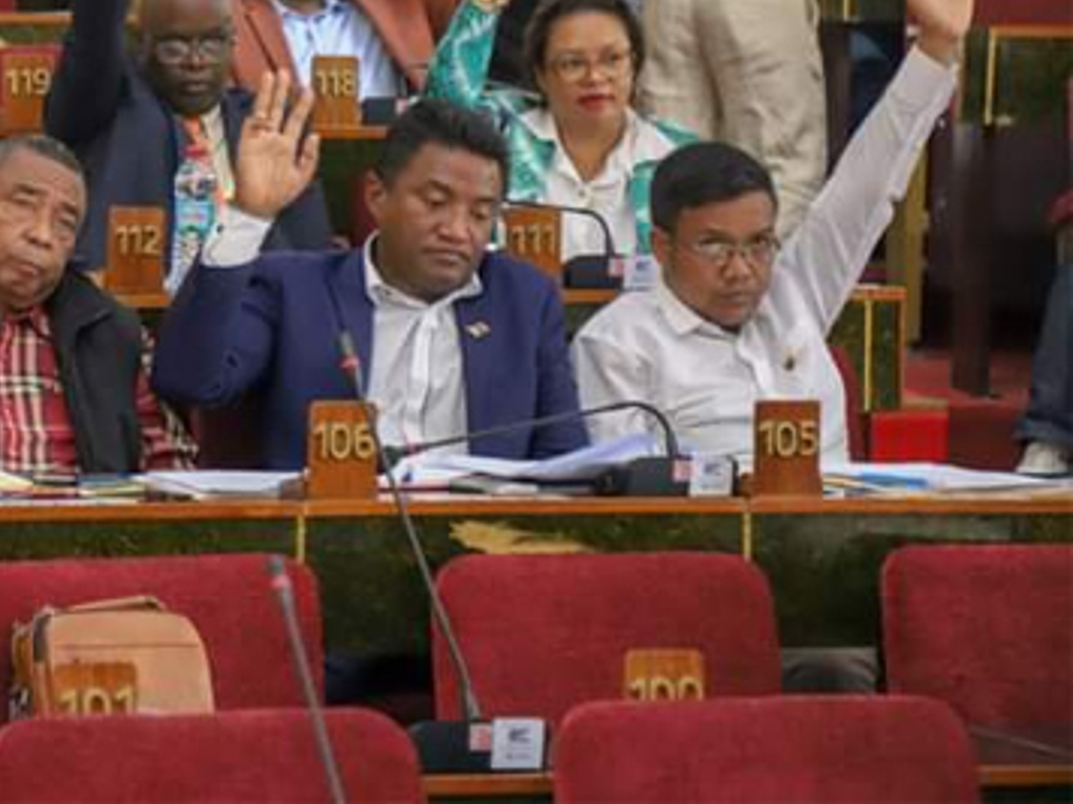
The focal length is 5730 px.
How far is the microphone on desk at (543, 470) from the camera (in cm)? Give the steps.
Edge pixels: (387, 470), (689, 474)
Physical span ≈ 33.0 cm
Span in the image = √((689 - 387)² + (474 - 470)²) = 302 px
Depth = focal length · physical span / span in the image = 5730 · 33.0 / 302 = 626.1 cm
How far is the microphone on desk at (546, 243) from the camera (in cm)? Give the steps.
Edge pixels: (502, 239), (624, 261)
Physical span ≈ 17.4 cm
Span in the image = √((624 - 502)² + (261 - 239)²) = 124 px
Depth = focal length · physical span / span in the image = 5730 · 17.4 / 124 = 804.0 cm
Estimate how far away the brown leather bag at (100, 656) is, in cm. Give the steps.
Edge pixels: (11, 657), (207, 652)
Physical span ≈ 17.9 cm
Span in the image = √((207 - 11)² + (657 - 652)²) = 196 px
Depth = focal length · physical span / span in the image = 5730 · 17.9 / 196 = 523.3 cm
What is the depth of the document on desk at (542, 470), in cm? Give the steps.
Edge pixels: (389, 474), (659, 454)
Physical span ≈ 30.2 cm
Span in the image = √((659 - 389)² + (474 - 454)²) = 271 px
Depth = focal length · physical span / span in the image = 5730 · 30.2 / 271 = 638.5 cm
